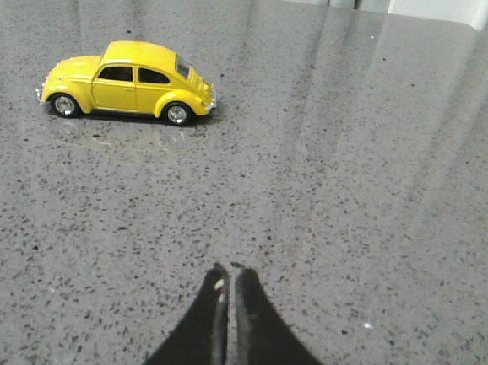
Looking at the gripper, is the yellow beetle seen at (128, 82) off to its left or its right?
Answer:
left
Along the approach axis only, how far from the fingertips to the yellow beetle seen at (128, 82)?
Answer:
approx. 16.3 centimeters
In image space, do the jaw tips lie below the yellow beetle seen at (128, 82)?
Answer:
yes
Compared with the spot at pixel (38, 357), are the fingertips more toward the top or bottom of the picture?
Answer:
top
